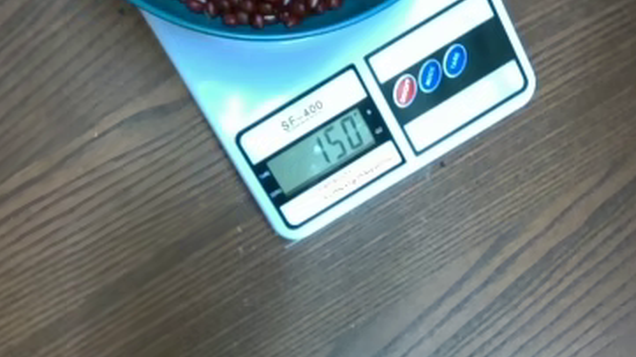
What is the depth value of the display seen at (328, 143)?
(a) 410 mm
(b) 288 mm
(b) 288 mm

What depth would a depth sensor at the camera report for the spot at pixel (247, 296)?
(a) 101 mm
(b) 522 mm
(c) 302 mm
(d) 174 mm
(c) 302 mm

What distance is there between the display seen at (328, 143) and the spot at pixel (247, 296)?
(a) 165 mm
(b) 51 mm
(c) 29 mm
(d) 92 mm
(d) 92 mm

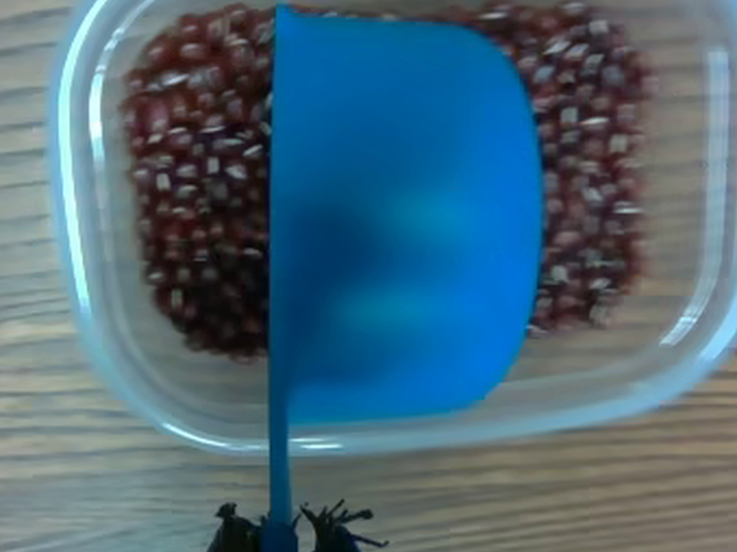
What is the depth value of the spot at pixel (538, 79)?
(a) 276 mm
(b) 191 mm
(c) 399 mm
(b) 191 mm

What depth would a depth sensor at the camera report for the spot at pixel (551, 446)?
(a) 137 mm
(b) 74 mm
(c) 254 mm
(c) 254 mm

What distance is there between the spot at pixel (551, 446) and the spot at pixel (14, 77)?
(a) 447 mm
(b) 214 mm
(b) 214 mm

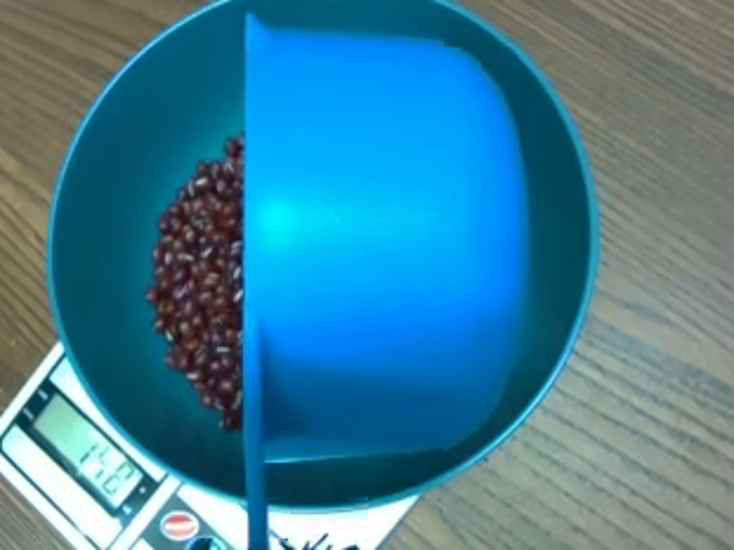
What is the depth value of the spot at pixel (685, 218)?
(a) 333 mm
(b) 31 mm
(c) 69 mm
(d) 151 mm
(a) 333 mm

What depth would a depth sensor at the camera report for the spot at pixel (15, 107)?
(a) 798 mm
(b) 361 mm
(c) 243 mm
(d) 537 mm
(b) 361 mm

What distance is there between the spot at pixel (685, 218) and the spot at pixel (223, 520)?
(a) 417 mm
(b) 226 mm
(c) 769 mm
(b) 226 mm

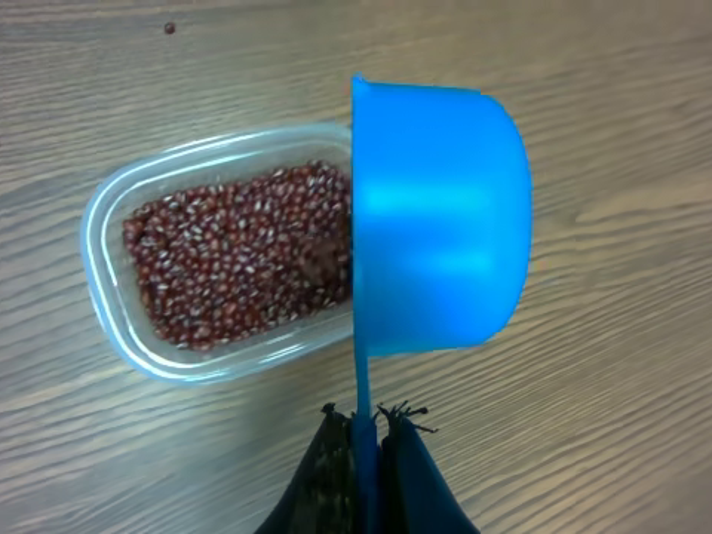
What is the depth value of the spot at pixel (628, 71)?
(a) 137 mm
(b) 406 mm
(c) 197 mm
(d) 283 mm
(b) 406 mm

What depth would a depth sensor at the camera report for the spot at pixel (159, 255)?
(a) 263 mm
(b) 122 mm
(a) 263 mm

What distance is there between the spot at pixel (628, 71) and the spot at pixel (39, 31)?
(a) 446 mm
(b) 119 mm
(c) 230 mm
(a) 446 mm

